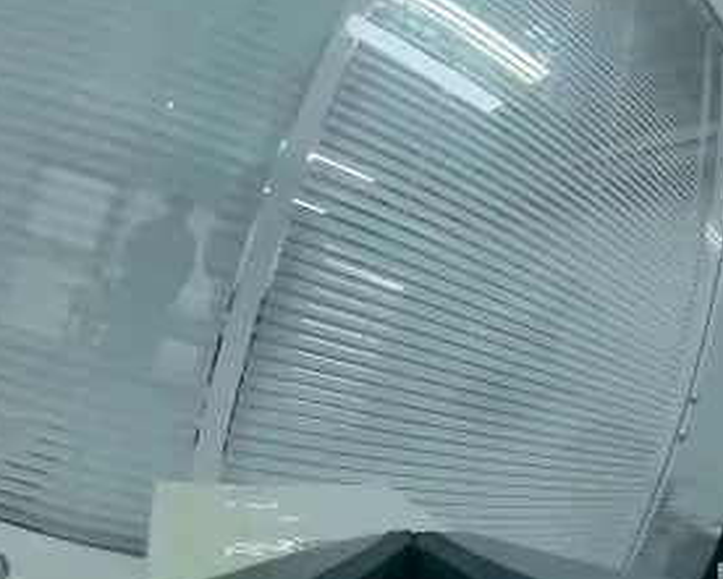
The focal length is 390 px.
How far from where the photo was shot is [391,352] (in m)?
0.536

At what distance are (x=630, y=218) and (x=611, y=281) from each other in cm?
14.3

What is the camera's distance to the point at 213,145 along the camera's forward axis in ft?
1.492

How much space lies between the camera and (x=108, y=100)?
1.348 ft

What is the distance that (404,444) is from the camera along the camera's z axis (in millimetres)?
542

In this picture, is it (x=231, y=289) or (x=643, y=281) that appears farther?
(x=643, y=281)

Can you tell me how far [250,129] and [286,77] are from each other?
0.085 metres

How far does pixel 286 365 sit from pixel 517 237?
0.401m

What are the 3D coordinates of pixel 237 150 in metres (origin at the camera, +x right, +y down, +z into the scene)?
(-0.149, -0.167, 0.464)

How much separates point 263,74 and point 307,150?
0.113 meters

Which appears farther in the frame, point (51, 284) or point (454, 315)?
point (454, 315)

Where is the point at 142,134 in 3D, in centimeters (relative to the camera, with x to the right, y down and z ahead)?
(-25.2, -18.2, 42.7)

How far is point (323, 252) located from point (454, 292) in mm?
199

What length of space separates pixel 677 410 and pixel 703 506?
0.506m

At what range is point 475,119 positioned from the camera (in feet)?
1.882

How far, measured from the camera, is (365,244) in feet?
1.715

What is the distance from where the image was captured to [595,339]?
0.665m

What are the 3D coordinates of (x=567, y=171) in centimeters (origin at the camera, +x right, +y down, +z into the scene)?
(35.3, -21.6, 63.3)

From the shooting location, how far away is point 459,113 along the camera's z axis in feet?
1.851

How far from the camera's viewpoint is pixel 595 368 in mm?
667

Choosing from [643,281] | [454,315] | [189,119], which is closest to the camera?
[189,119]

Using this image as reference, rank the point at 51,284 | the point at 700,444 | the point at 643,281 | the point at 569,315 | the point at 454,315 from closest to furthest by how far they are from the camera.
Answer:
the point at 51,284, the point at 454,315, the point at 569,315, the point at 643,281, the point at 700,444

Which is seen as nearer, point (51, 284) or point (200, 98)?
point (51, 284)
